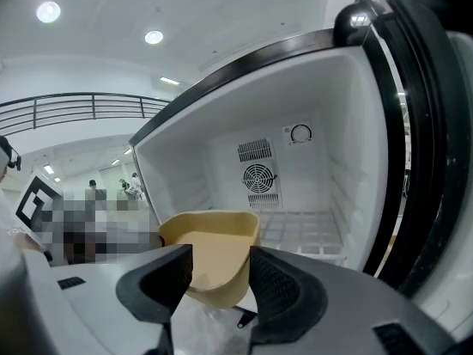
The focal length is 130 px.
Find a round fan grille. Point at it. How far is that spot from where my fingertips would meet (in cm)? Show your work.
Where the fingertips would meet: at (211, 244), depth ≈ 10.7 cm
Round fan grille: at (261, 176), depth ≈ 32.6 cm
Ahead = object depth - fingertip depth = 32.6 - 10.7 = 21.9 cm
Right of the fingertips ≈ 11.5 cm
Down from the fingertips ≈ -7.1 cm
Total distance = √(ahead² + right² + down²) = √(21.9² + 11.5² + (-7.1)²) = 25.7 cm
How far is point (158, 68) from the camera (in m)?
3.702
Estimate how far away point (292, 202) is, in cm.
31.3
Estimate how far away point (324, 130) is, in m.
0.213
